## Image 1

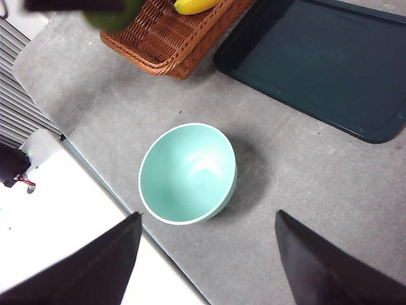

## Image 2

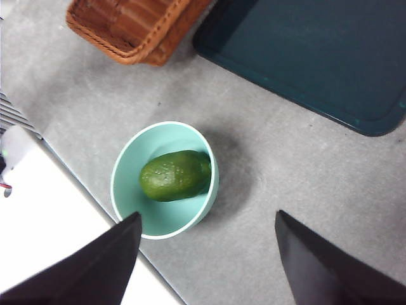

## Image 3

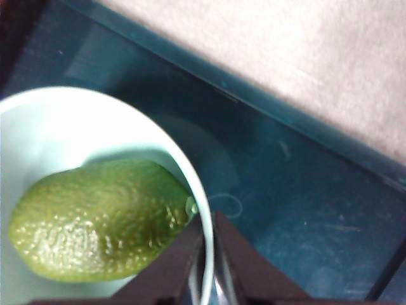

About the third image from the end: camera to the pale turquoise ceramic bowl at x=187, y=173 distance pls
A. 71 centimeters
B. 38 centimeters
B.

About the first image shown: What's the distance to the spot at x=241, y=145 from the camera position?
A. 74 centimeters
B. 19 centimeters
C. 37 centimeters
C.

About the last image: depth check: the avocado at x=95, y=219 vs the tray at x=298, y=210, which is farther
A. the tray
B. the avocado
A.

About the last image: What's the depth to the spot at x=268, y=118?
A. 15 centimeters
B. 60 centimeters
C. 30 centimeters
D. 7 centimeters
A.

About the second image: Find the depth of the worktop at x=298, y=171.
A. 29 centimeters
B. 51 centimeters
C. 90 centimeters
A.

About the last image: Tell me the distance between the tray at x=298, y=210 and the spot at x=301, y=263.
3 centimeters

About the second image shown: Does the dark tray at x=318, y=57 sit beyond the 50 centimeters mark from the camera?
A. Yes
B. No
B.

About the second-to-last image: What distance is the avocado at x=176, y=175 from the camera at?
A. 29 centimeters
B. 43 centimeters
A.

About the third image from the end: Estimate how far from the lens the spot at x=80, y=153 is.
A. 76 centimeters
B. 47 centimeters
B.

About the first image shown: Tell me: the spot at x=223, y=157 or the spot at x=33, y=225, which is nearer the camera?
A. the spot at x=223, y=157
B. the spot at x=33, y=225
A.

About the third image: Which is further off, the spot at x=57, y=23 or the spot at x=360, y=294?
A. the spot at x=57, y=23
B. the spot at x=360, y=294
A.

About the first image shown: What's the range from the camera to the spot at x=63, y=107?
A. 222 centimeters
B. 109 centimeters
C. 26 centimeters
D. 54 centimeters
D.

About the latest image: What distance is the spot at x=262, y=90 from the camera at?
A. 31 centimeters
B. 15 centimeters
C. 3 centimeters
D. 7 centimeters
B.

